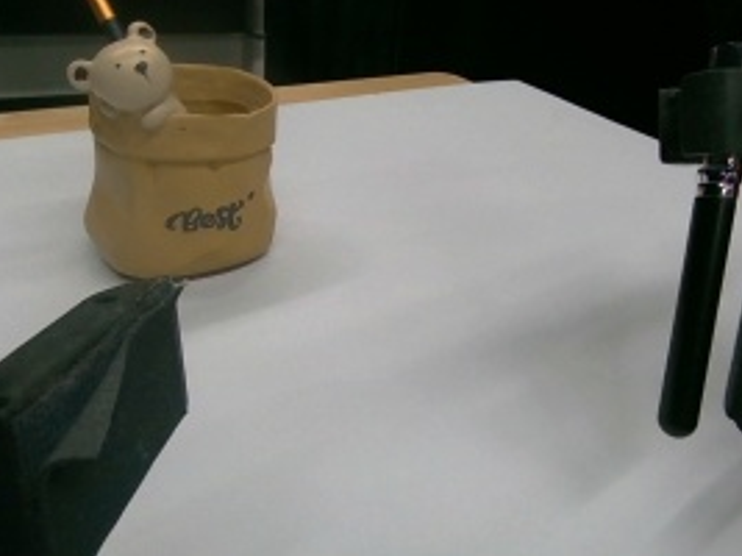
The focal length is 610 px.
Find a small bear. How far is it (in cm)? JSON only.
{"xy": [126, 76], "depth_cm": 21.1}
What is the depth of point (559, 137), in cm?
51.9
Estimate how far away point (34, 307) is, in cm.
24.4
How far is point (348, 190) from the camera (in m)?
0.375
